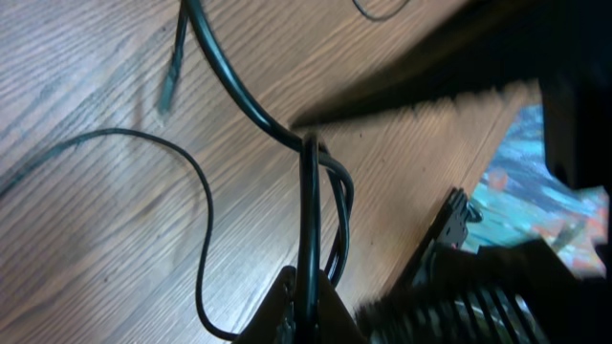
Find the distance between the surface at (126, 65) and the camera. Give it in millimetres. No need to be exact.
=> 286 mm
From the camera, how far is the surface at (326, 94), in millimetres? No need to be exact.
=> 417 mm
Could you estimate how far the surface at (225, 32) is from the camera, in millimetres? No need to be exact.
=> 337 mm
